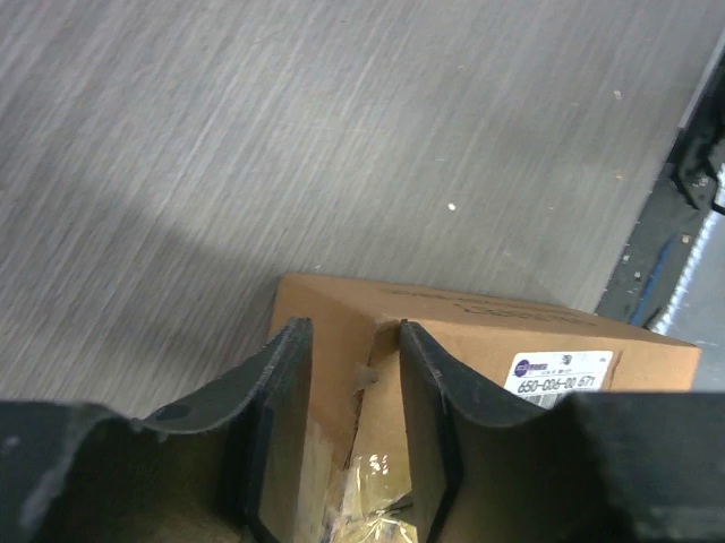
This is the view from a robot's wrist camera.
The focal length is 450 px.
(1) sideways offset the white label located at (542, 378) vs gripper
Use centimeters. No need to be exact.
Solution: 8cm to the right or so.
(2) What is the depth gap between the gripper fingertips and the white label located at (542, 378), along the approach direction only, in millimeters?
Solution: 6mm forward.
